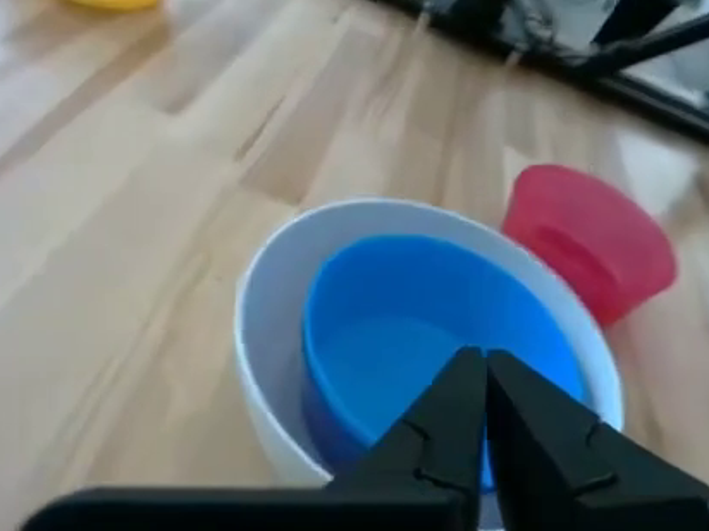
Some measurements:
Query: At what distance from the camera does the spot at pixel (610, 282) appear? Measure in cm. Just the number.
Result: 36.9
Query: The spot at pixel (190, 105) and the spot at pixel (217, 384): which one is nearer to the camera?
Result: spot at pixel (217, 384)
Query: Of the spot at pixel (112, 43) and the spot at pixel (565, 416), which is a longer way from the camera?
Result: spot at pixel (112, 43)
Query: Depth comparison between the spot at pixel (456, 81) and the spot at pixel (455, 466): which is farther?
Result: spot at pixel (456, 81)
